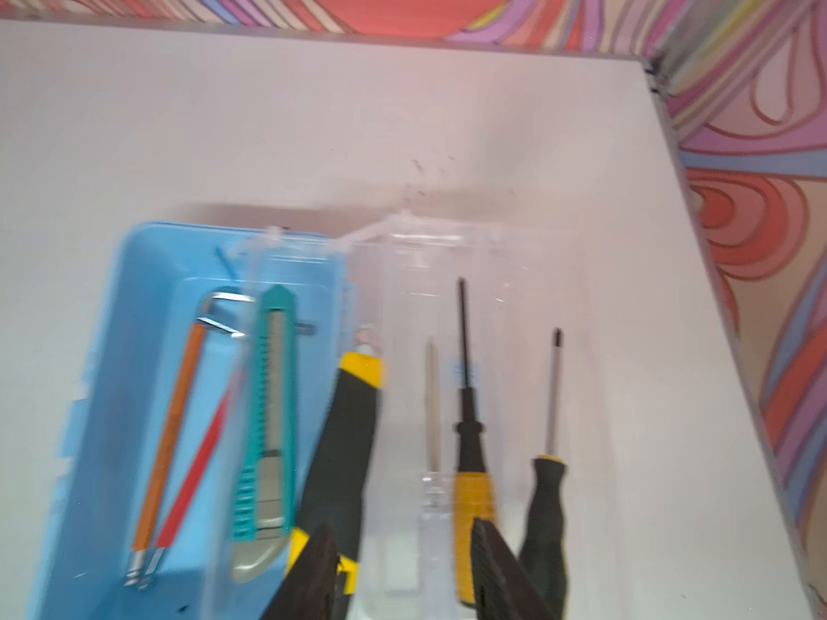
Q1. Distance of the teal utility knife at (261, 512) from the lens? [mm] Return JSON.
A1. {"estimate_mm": 204}

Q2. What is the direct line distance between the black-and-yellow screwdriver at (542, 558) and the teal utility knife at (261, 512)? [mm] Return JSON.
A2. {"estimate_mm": 147}

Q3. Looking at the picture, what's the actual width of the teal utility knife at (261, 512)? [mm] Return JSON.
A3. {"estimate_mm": 28}

